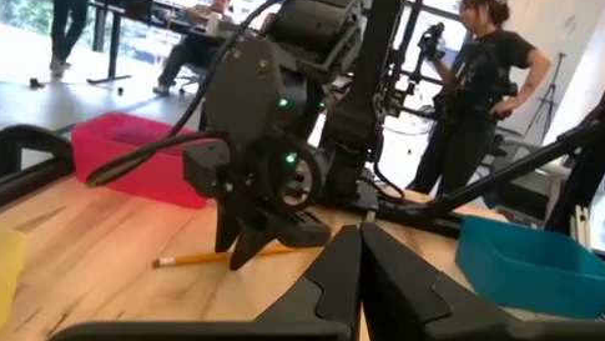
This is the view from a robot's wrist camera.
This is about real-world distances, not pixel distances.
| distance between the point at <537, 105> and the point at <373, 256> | 442.1 centimetres |
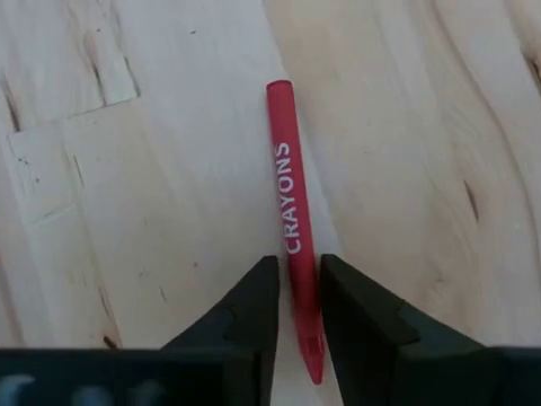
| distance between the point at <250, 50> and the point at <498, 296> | 9.3 centimetres |
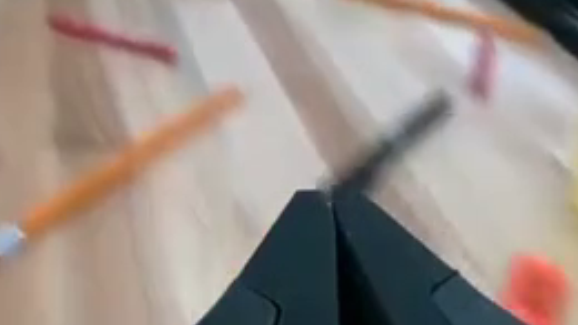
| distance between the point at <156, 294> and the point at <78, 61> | 18.8 centimetres |
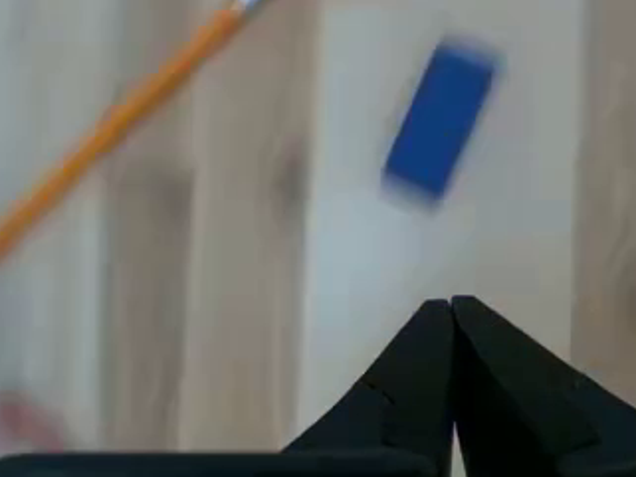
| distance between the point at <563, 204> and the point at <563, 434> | 13.6 centimetres |
